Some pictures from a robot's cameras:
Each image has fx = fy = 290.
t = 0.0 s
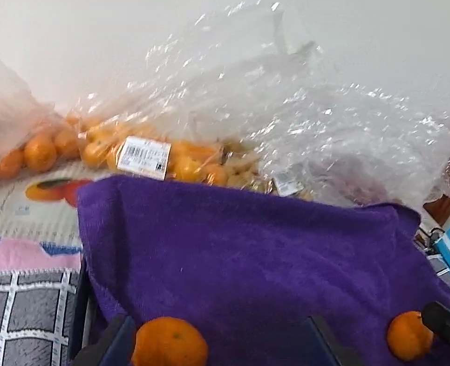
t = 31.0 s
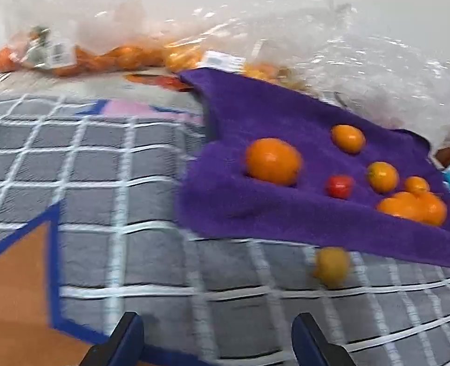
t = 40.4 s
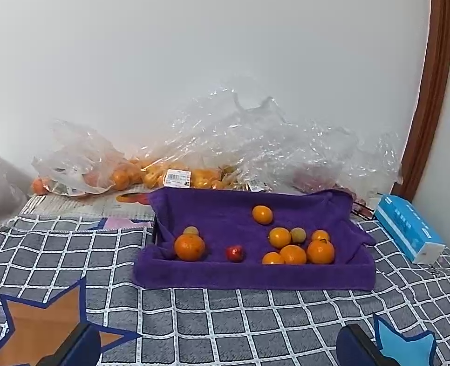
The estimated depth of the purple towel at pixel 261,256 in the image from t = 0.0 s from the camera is 0.24 m.
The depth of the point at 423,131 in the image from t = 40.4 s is 0.67 m.
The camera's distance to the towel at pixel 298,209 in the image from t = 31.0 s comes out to 0.17 m.
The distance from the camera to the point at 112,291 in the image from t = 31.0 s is 0.12 m.
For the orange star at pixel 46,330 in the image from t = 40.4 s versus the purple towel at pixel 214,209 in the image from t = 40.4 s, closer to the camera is the orange star.
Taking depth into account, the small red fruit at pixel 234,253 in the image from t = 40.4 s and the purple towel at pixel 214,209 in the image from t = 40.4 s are 0.14 m apart.
